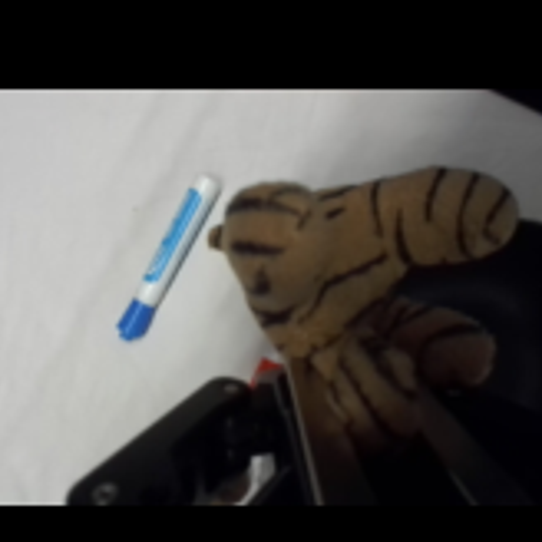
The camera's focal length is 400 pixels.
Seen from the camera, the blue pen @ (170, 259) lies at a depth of 10.6 inches.
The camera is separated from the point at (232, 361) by 10.7 inches.
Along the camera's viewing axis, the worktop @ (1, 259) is 11.4 inches out.
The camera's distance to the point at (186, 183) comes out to 11.3 inches.
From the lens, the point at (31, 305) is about 11.2 inches away.
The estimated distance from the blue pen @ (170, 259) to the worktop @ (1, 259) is 5.4 inches.
